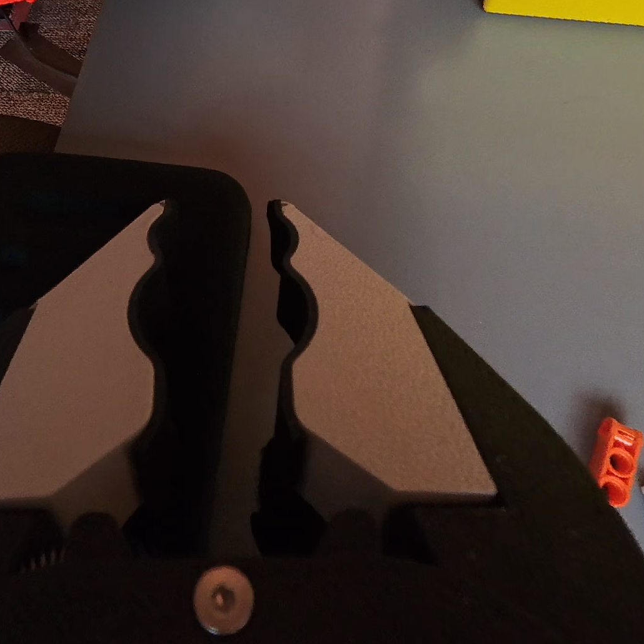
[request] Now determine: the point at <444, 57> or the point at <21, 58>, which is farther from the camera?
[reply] The point at <21, 58>
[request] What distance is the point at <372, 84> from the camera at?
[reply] About 20.1 cm
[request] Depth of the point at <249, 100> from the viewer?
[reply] About 19.4 cm
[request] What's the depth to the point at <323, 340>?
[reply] About 9.0 cm
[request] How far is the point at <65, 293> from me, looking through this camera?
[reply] About 9.1 cm
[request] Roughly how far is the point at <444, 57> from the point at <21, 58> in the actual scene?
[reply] About 116.2 cm
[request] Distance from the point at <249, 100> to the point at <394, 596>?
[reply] About 18.5 cm
